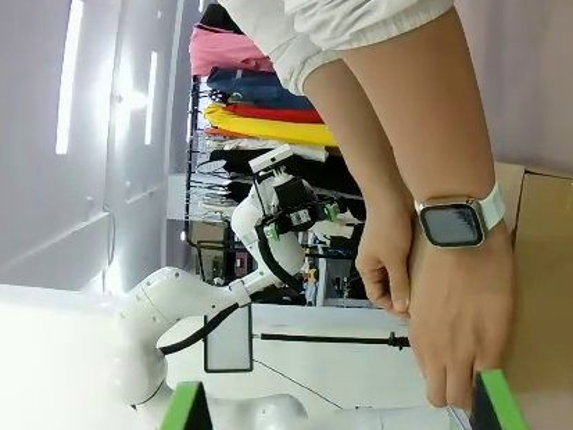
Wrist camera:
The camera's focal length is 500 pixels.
Roughly how far is the box near (561, 275) from the spot at pixel (441, 179) in the actual scene? No need to be exact. Say it as you would aloud.
thirteen centimetres
Give me the depth of the box near (561, 275). No need to be exact. Say it as you would aloud.
thirty-five centimetres
Is the spot at pixel (561, 121) nearer to the point the photo was taken from than the spot at pixel (473, 225)?
no
What distance is the spot at pixel (441, 179) from the camera at? No need to be exact. Say it as you would aloud.
thirty-three centimetres
Estimate the distance between the camera and the spot at pixel (126, 235). No need to be exact. Say it as you would aloud.
four hundred ninety-nine centimetres
